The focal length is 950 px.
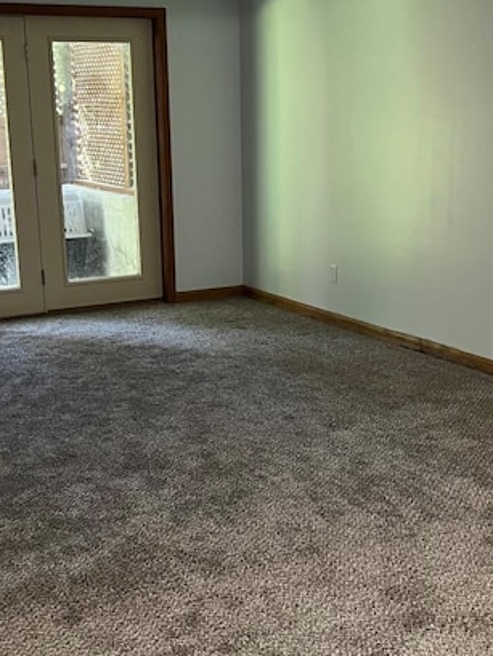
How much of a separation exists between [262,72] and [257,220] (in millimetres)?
1076

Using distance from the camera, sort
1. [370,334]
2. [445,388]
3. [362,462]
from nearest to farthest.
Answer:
[362,462] → [445,388] → [370,334]

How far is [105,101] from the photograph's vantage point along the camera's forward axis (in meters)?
6.75

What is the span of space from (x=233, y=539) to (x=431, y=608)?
749mm

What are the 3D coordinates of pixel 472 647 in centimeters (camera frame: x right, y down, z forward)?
(61, 86, 253)

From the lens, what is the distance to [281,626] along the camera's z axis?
2665mm

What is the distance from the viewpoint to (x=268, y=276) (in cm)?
715

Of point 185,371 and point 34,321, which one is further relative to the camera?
point 34,321

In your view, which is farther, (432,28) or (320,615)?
(432,28)

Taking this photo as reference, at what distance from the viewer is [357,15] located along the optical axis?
227 inches

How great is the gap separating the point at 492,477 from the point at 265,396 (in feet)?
4.62

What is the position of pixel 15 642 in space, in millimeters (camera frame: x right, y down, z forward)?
(-638, 869, 2625)

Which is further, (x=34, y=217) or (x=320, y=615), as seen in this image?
(x=34, y=217)

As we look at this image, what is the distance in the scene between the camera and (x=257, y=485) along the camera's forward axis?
3.65m

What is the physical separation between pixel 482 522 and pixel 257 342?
9.12 feet

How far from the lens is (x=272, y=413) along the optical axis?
177 inches

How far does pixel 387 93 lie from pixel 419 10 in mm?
513

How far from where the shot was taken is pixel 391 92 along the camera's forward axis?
5.57 metres

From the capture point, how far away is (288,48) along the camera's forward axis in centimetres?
650

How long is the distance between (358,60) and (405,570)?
12.2ft

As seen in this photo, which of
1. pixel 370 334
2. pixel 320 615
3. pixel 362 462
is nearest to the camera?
pixel 320 615

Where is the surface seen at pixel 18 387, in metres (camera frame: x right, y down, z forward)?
(-1.20, 0.32, 5.04)

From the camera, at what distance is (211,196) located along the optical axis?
7205mm
